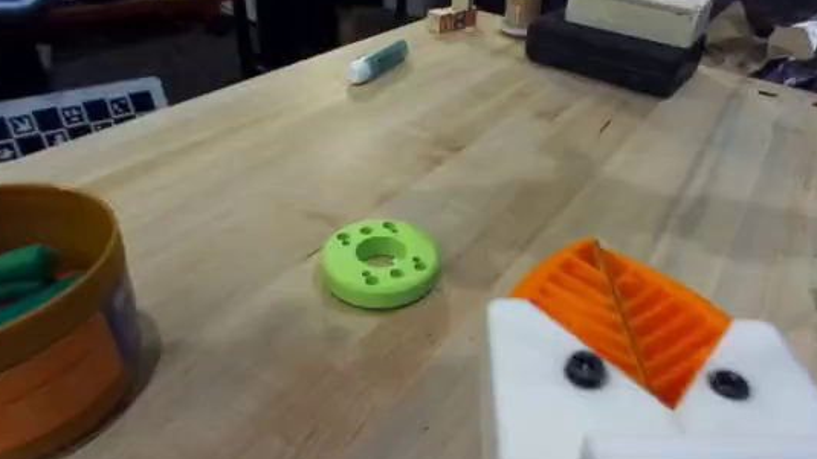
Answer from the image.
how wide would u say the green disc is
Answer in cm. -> Around 8.3cm across.
